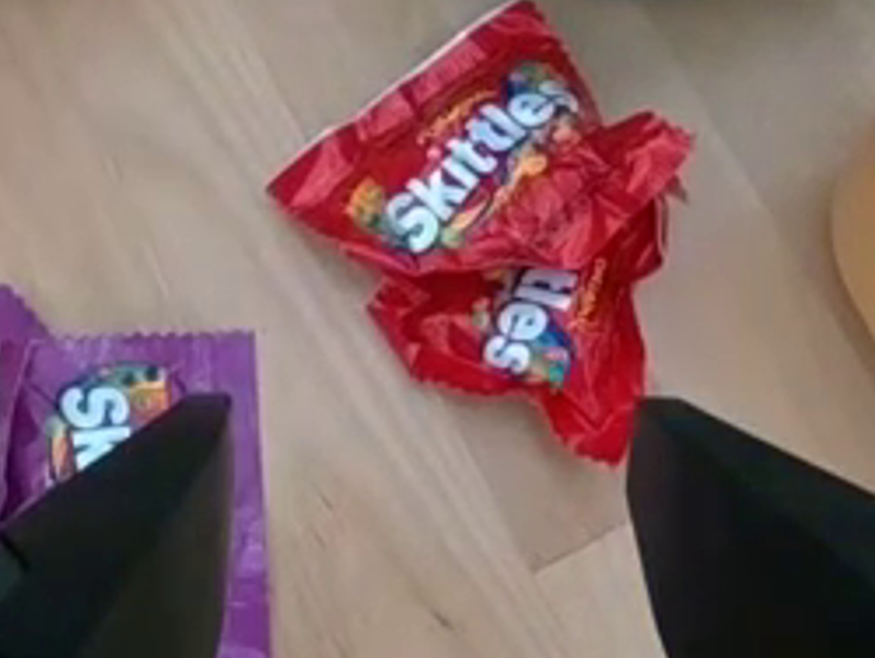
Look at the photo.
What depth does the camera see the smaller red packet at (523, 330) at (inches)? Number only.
10
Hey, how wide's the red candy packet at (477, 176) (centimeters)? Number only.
7
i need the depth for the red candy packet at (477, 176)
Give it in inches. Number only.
10
